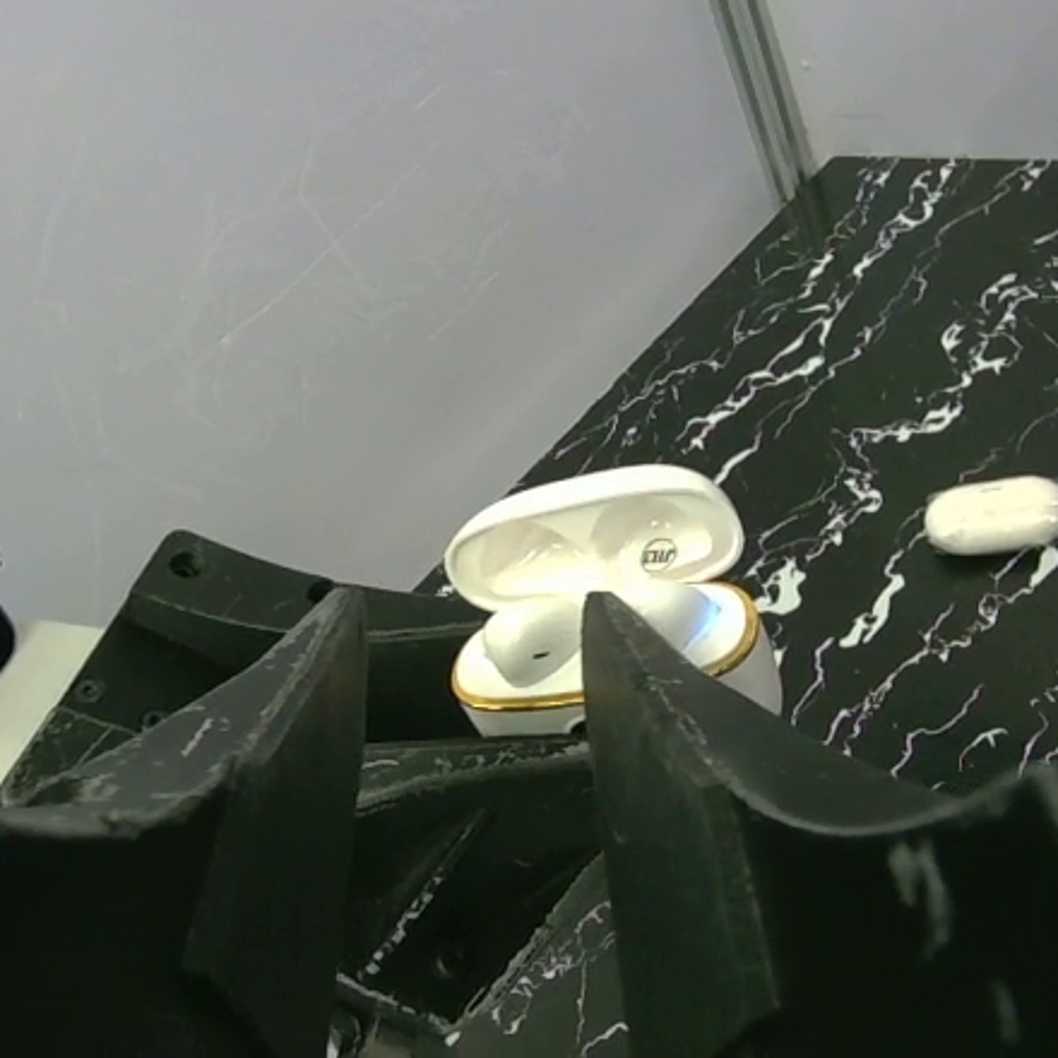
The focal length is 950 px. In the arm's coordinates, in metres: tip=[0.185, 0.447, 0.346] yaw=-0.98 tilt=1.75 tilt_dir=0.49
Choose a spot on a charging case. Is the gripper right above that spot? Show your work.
Charging case: at (599, 530)
Going straight down, the gripper lands at: (505, 662)
Offset right in the picture ≈ 0.022 m
Offset up in the picture ≈ 0.015 m
Picture right, in the arm's axes = (cos(yaw), sin(yaw)) = (cos(-0.98), sin(-0.98)) = (0.557, -0.830)
Picture up, in the arm's axes = (-sin(yaw), cos(yaw)) = (0.830, 0.557)
Move = offset right · picture right + offset up · picture up = 0.022 · (0.557, -0.830) + 0.015 · (0.830, 0.557) = (0.025, -0.010) m
Target = tip + move = (0.185, 0.447) + (0.025, -0.010) = (0.210, 0.437) m
Length of the move = √(0.025² + (-0.010)²) = 0.027 m
Lined up (within 0.02 m)? 0.027 ≥ 0.02, so no
